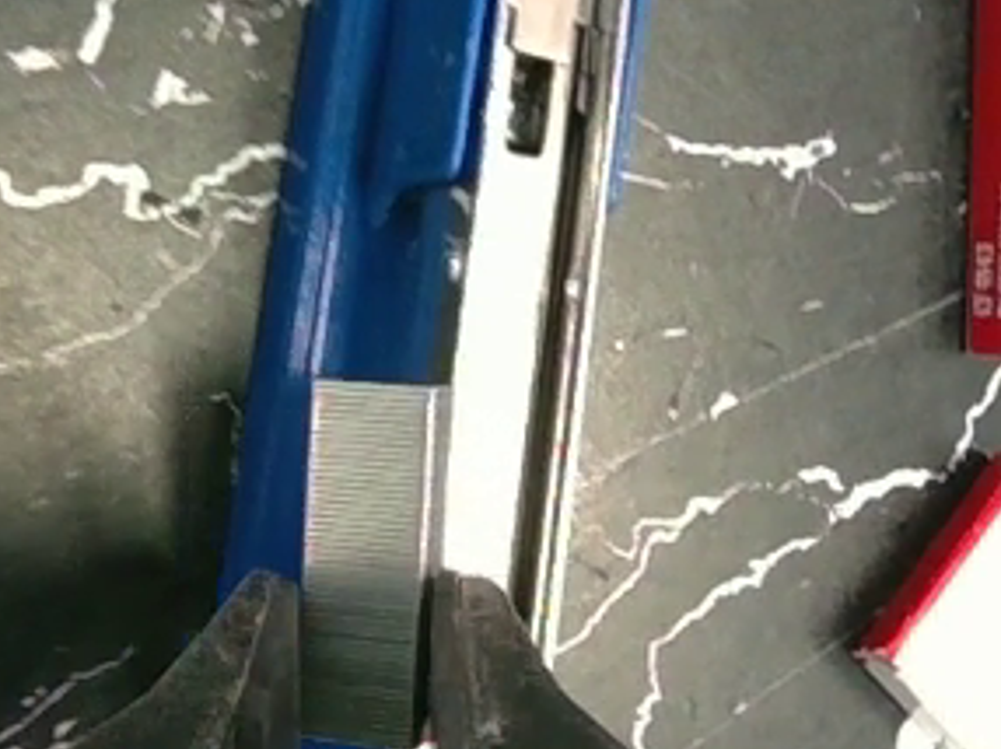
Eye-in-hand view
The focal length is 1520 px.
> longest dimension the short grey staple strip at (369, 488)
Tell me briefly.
Best guess, 3.6 centimetres.
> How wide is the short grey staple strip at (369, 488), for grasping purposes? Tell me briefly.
I'd put it at 1.2 centimetres.
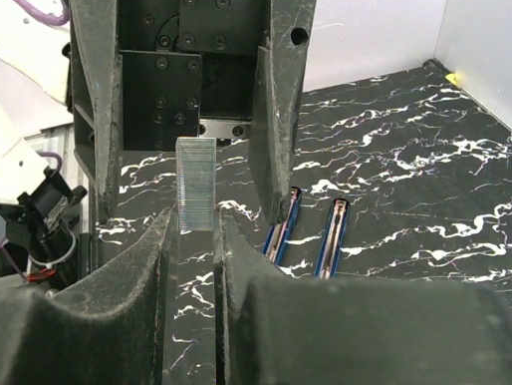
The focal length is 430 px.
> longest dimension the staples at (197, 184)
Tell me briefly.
Best guess, 3.2 centimetres.
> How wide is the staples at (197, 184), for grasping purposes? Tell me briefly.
I'd put it at 1.3 centimetres.
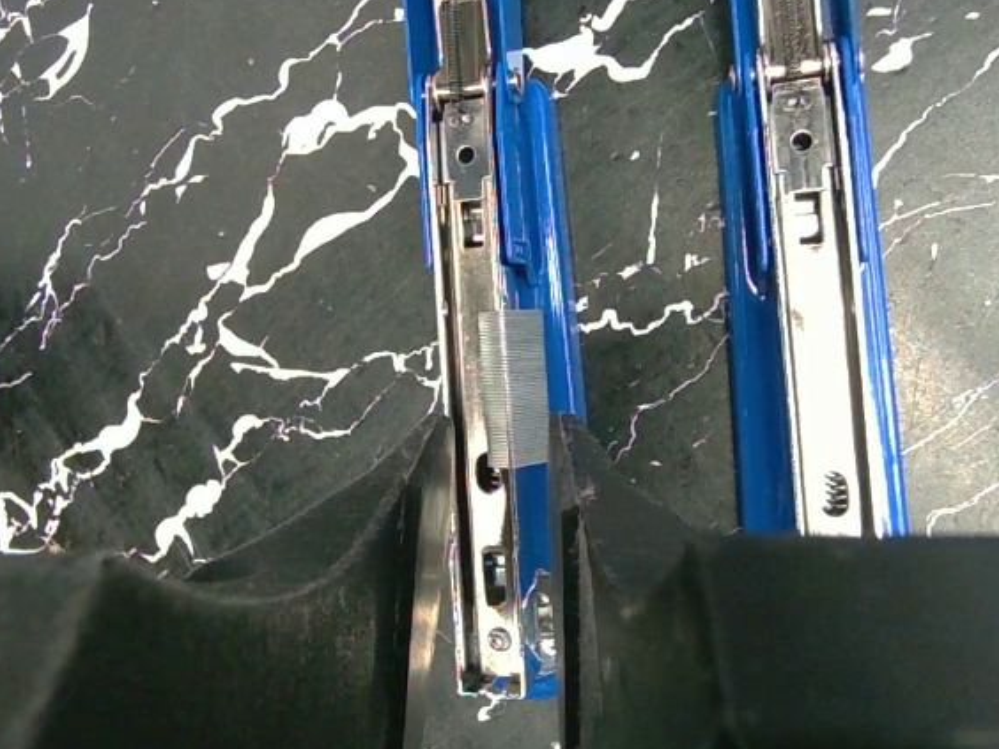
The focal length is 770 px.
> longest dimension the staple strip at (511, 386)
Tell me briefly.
Best guess, 3.3 centimetres.
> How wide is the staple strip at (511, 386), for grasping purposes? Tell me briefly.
I'd put it at 1.4 centimetres.
